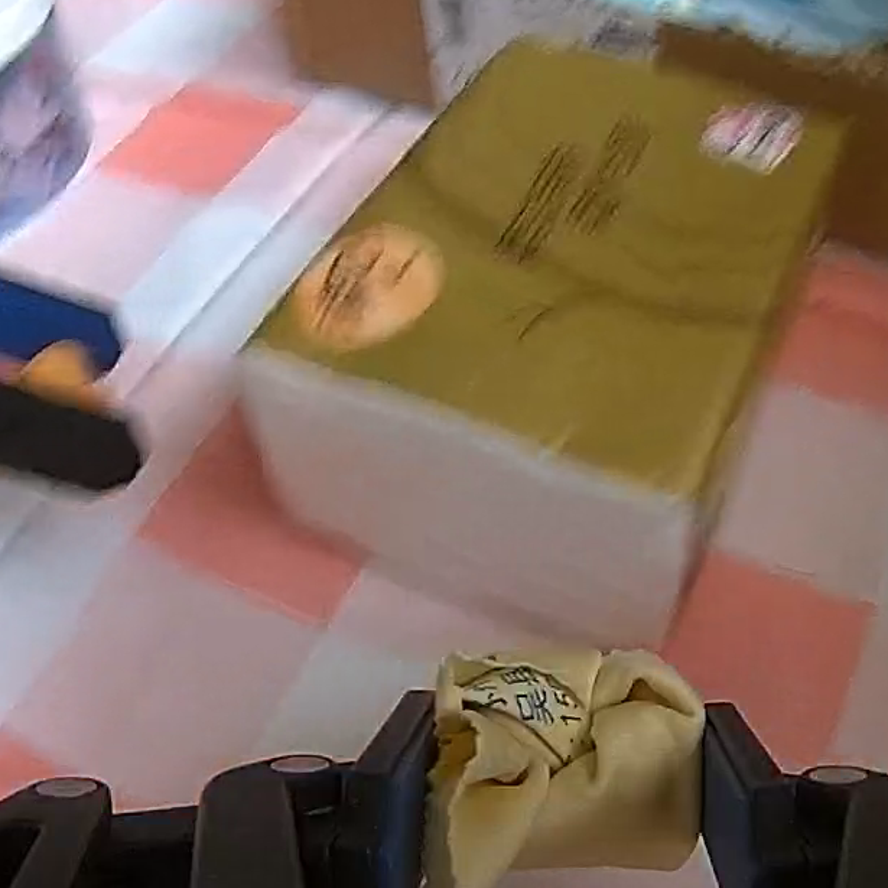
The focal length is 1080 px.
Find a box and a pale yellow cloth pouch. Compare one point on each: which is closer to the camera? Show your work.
Box: at (501, 387), depth ≈ 19.8 cm
Pale yellow cloth pouch: at (565, 758), depth ≈ 13.3 cm
Depths: 13.3 < 19.8
Answer: pale yellow cloth pouch
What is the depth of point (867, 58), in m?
0.31
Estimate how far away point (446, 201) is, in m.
0.23
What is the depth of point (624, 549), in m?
0.20
